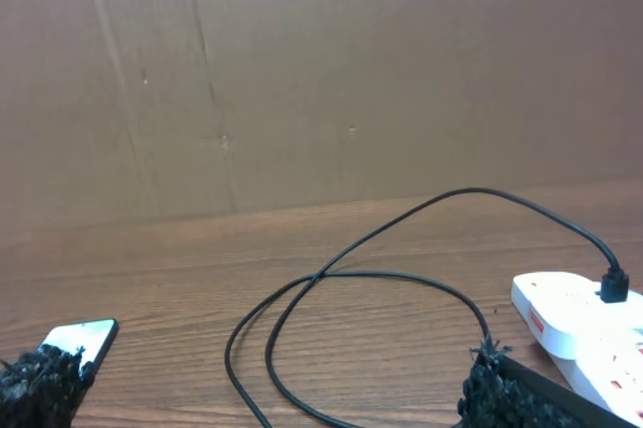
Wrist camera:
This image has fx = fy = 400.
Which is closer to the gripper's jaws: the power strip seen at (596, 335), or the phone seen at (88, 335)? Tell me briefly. Closer one's the power strip.
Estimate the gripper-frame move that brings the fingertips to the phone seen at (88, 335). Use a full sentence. The gripper should go 195 mm left, 207 mm down and 253 mm forward.
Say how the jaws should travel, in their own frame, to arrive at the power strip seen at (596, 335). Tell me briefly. It's 210 mm right, 107 mm down and 138 mm forward.
